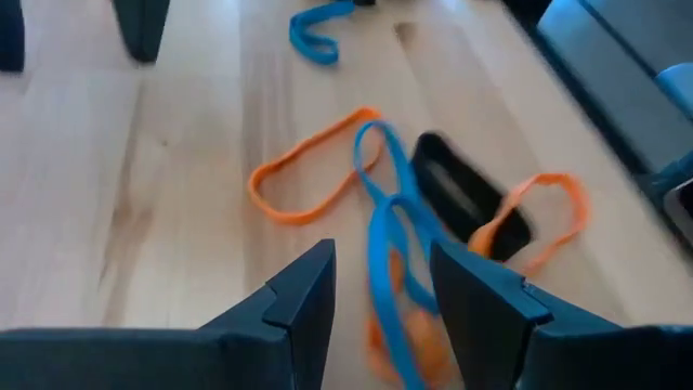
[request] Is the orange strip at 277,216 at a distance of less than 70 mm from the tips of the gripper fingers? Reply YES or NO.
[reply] YES
